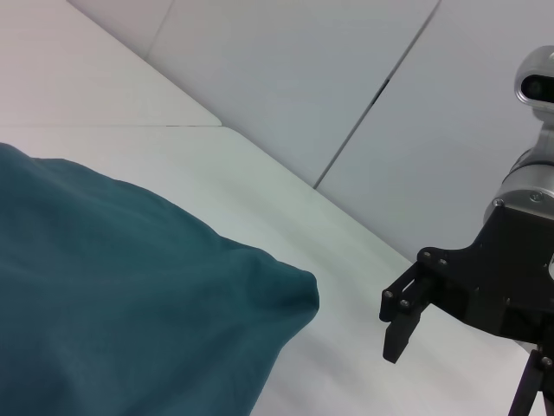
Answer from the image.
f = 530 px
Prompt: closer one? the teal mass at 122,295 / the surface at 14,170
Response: teal mass at 122,295

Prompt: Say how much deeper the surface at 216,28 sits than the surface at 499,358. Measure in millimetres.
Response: 217

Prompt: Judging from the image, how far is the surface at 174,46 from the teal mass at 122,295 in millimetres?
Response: 724

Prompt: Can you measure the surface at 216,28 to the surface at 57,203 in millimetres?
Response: 631

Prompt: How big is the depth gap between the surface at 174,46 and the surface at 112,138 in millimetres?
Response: 333

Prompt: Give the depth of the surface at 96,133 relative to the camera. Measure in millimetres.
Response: 572

